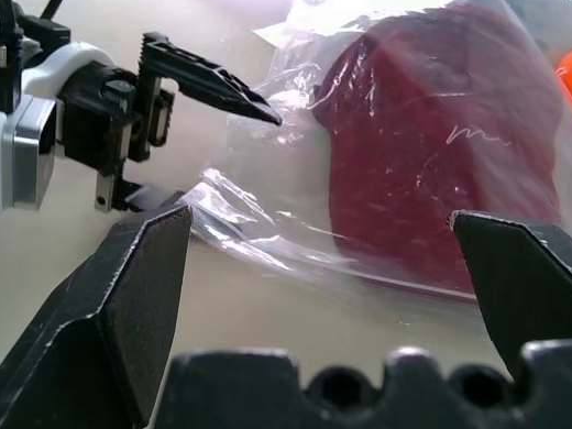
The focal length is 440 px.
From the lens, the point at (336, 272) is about 10.0 inches away.
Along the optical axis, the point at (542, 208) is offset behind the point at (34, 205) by 2.1 inches.
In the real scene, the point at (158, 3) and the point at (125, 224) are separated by 19.3 inches, point to point.
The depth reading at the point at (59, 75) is 7.7 inches.
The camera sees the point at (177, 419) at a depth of 1.8 inches.
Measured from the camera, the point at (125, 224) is 3.1 inches away.
